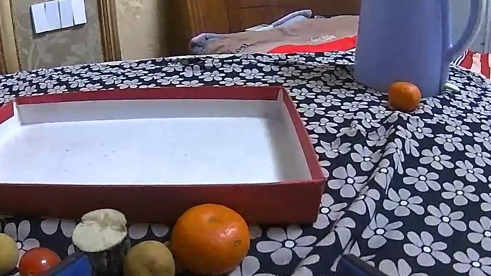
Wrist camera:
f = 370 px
<question>When handing tools across in bottom-to-top image order, which of the small orange at 208,236 or the purple jug passes over first?</question>
<answer>the small orange</answer>
<question>If the purple jug and the small orange at 208,236 were slid sideways until both sat on one line of sight from the camera, which would be hidden behind the other, the purple jug or the small orange at 208,236?</question>
<answer>the purple jug</answer>
<question>Cropping steadily from the right border, which object starts losing pixels first: the small orange at 208,236 or the purple jug?</question>
<answer>the purple jug</answer>
<question>Would the purple jug need a longer hook than the small orange at 208,236 to pull it in to the camera?</question>
<answer>yes</answer>
<question>If a robot told to pick up whichever of the purple jug or the small orange at 208,236 is on the left grabbed the wrong one, which did it grab?</question>
<answer>the purple jug</answer>
